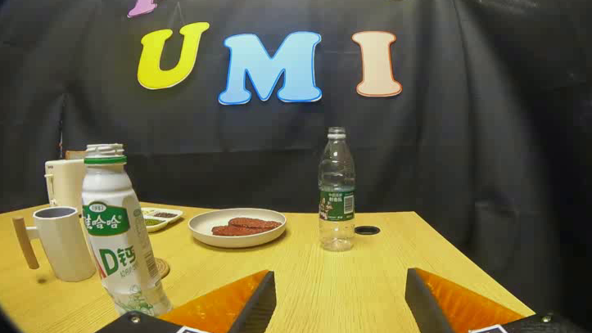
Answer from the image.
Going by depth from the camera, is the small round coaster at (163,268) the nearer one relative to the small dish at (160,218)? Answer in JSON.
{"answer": true}
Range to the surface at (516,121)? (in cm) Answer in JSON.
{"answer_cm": 59.8}
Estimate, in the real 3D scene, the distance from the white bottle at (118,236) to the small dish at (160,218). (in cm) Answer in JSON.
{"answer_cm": 46.5}
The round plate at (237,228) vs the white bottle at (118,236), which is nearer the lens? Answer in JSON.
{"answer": "white bottle"}
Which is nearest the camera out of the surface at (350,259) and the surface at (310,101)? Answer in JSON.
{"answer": "surface at (350,259)"}
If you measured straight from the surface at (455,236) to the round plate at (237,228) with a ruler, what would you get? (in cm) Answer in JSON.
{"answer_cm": 70.7}
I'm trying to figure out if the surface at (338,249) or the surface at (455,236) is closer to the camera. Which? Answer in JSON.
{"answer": "surface at (338,249)"}
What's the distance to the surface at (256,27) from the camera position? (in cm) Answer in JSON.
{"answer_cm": 87.9}
